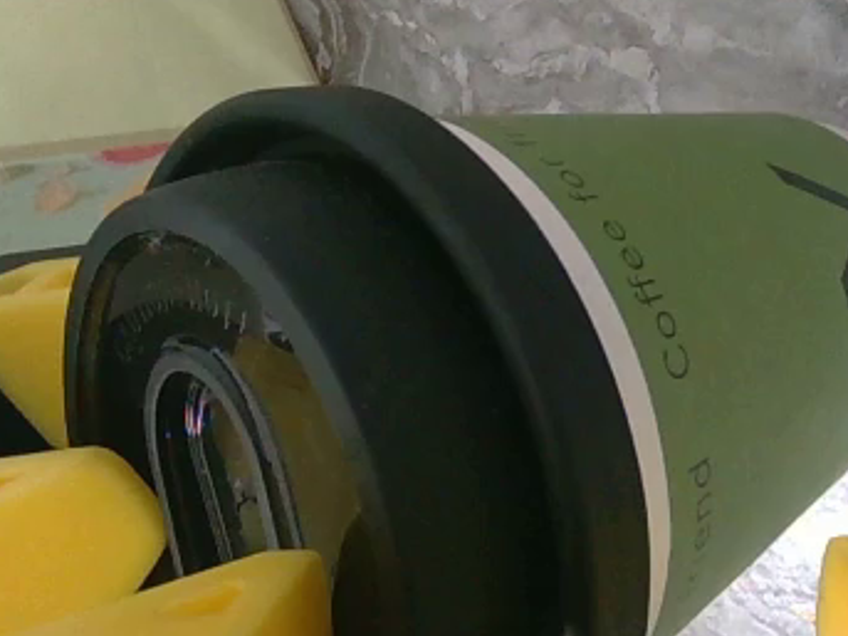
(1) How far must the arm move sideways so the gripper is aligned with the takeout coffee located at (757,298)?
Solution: Just about 0.023 meters to the right.
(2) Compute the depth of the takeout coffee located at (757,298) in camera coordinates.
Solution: Estimated at 0.117 meters.
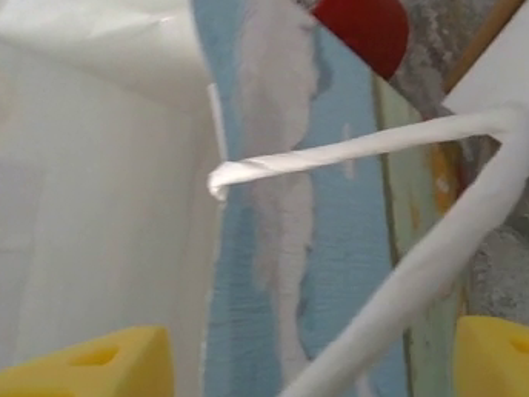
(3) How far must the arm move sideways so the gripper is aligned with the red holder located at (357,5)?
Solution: Just about 0.030 meters to the right.
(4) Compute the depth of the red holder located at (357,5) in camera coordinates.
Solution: Estimated at 0.344 meters.
